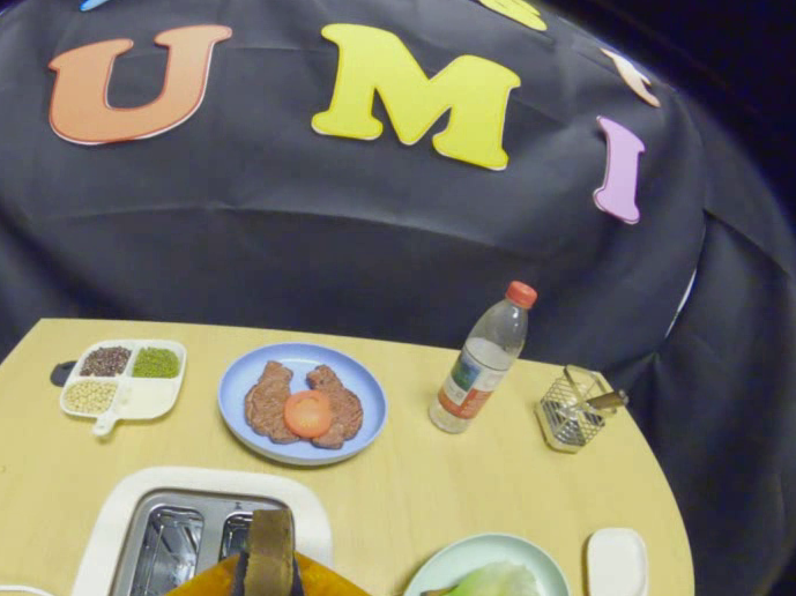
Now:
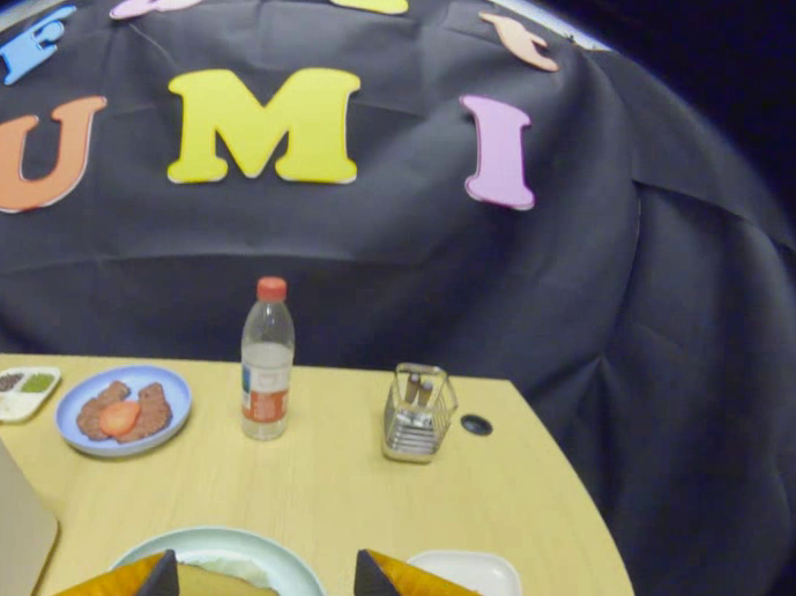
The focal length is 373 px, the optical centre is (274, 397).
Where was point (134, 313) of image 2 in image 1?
[252, 275]
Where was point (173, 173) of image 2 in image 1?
[319, 124]
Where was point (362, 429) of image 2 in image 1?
[522, 419]
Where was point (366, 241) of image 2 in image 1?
[504, 229]
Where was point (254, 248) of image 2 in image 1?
[399, 219]
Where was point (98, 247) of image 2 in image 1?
[214, 194]
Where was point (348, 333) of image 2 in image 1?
[471, 313]
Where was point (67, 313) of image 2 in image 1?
[161, 271]
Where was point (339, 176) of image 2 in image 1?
[492, 162]
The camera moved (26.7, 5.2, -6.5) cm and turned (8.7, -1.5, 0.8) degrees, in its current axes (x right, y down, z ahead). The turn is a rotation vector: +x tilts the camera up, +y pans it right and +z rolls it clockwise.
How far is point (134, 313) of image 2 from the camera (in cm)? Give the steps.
Same point in image 1: (252, 275)
Lens distortion: too large to triangulate
Estimated depth: about 72.1 cm
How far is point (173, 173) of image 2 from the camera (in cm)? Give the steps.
Same point in image 1: (319, 124)
Lens distortion: too large to triangulate
Estimated depth: about 55.5 cm
